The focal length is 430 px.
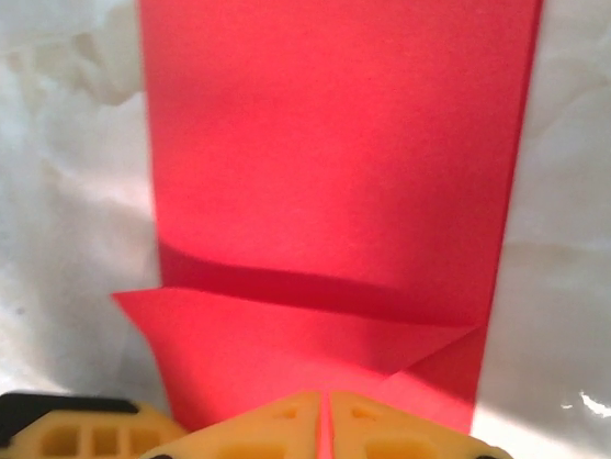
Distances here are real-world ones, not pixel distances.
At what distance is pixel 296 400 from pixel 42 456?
7.7 cm

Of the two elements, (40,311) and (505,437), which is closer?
(505,437)

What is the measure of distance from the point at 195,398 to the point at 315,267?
0.220ft

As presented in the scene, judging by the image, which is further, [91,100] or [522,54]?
[91,100]

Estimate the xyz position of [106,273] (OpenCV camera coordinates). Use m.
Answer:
(-0.068, 0.015, 0.149)

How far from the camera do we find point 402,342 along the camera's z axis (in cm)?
9.9

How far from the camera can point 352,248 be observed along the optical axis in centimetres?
10.1

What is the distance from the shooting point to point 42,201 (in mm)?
158

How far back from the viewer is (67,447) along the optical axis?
12.0cm

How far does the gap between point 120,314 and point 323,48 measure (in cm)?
11.2

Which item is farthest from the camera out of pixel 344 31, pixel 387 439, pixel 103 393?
pixel 103 393

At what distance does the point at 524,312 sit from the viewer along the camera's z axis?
0.278 feet

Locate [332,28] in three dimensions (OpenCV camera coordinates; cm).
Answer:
(0.6, -4.2, 9.1)

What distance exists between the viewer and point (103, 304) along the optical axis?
0.15m

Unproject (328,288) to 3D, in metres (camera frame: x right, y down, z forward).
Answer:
(0.006, 0.015, 0.106)

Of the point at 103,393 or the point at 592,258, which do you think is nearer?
the point at 592,258

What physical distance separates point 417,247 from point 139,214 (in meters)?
0.09

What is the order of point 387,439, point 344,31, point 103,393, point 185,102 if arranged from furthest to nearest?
1. point 103,393
2. point 185,102
3. point 344,31
4. point 387,439

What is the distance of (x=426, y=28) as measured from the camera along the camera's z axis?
8.2 centimetres

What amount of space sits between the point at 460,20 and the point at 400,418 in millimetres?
73

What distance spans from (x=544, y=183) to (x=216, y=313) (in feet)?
0.30

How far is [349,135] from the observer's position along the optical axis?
0.10m

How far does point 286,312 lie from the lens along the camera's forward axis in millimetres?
115
